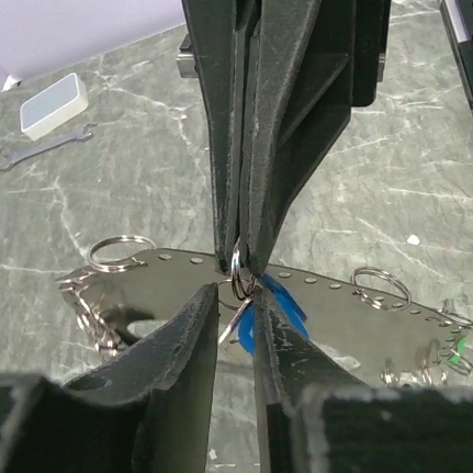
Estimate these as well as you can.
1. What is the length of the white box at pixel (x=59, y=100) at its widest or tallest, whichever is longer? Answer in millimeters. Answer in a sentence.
Measured end to end, the white box at pixel (x=59, y=100) is approximately 113 millimeters.
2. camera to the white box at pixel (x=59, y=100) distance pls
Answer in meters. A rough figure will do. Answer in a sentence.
The camera is separated from the white box at pixel (x=59, y=100) by 0.70 meters.
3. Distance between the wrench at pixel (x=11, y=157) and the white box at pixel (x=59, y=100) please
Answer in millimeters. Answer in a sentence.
The estimated distance from the white box at pixel (x=59, y=100) to the wrench at pixel (x=11, y=157) is 112 millimeters.
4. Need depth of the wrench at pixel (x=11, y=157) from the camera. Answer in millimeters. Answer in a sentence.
Relative to the camera, the wrench at pixel (x=11, y=157) sits at a depth of 704 millimeters.
